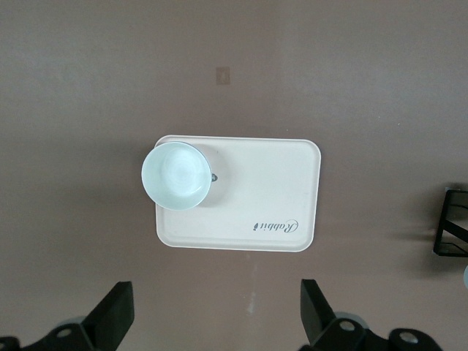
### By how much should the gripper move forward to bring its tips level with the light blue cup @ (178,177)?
It's 0.363 meters.

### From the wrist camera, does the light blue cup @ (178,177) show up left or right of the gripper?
Left, as far as I can tell.

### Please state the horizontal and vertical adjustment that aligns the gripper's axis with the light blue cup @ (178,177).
It's 0.098 meters to the left and 0.033 meters up.

